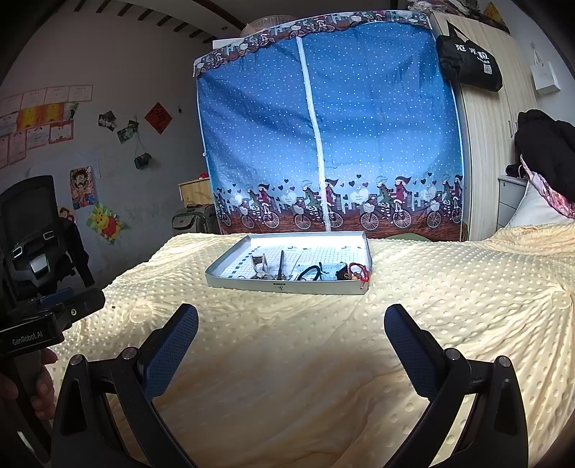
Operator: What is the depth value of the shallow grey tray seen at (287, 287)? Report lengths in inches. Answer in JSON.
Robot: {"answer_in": 16.3}
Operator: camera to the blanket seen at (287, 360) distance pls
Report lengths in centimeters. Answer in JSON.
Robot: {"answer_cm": 25.8}
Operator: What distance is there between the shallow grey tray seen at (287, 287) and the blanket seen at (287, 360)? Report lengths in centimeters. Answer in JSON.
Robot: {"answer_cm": 17.0}
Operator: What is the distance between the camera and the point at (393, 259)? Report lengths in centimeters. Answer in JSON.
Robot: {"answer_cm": 46.4}
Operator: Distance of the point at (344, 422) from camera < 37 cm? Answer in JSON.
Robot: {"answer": true}
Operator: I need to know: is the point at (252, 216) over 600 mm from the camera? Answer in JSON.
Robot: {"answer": true}
